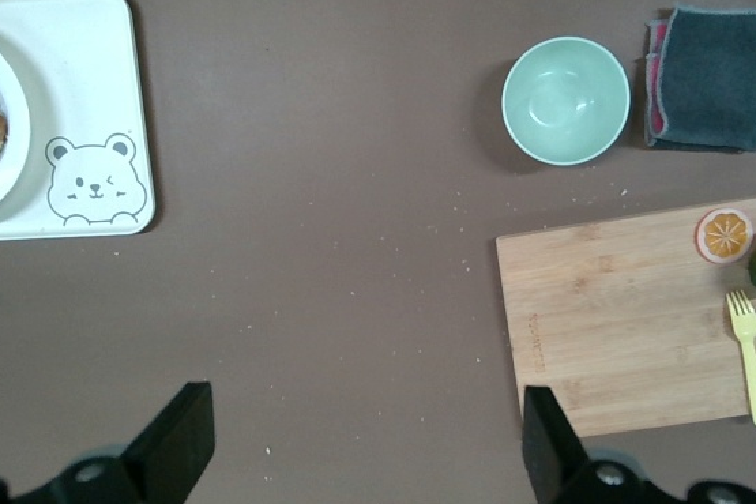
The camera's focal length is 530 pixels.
Operator: Find the distance between the orange slice at (723,234) and the camera. Use centimetres. Return JSON.
Robot: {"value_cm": 54.1}
Operator: The orange slice at (723,234) less wide than 10 centimeters? Return JSON.
Robot: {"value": true}
Operator: Distance of the cutting board at (620,326) from the lens? Use centimetres. Return JSON.
Robot: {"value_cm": 56.4}
